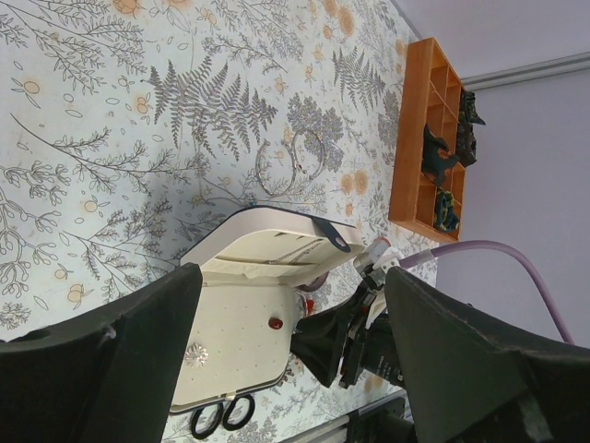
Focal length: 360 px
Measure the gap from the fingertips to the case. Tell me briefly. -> 6.5 in.
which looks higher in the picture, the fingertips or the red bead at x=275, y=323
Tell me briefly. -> The fingertips are higher in the picture.
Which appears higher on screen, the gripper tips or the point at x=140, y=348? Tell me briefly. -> The gripper tips are higher in the camera image.
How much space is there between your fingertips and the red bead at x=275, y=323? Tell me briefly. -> Looks like 9.7 in.
